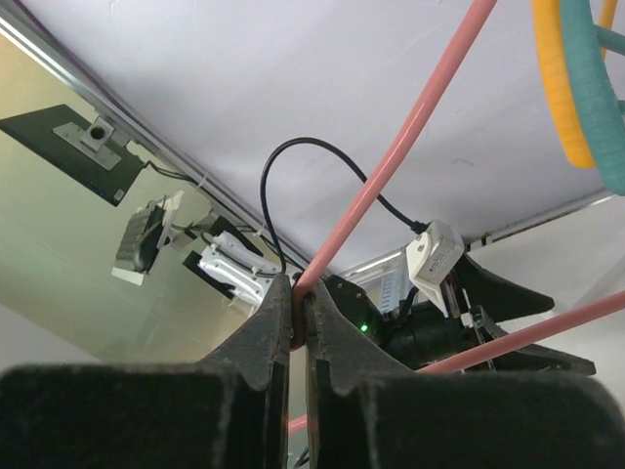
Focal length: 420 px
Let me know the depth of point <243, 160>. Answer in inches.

31.5 inches.

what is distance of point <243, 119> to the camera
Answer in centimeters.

73.5 centimeters.

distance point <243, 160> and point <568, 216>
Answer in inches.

21.8 inches.

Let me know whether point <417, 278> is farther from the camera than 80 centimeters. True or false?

False.

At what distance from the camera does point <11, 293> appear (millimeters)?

1790 millimeters.

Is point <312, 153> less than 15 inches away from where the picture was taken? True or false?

False.

